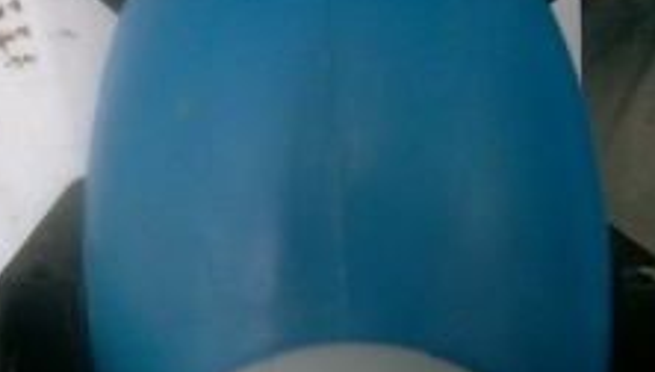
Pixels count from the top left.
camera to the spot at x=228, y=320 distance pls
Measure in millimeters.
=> 66 millimeters.
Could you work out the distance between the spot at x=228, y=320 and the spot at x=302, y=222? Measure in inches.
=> 0.5 inches.
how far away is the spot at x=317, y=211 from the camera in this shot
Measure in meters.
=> 0.067 meters.
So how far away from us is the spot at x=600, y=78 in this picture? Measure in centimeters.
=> 40.6 centimeters.
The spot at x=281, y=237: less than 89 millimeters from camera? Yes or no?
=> Yes.
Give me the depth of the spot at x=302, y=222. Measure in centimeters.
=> 6.7 centimeters.
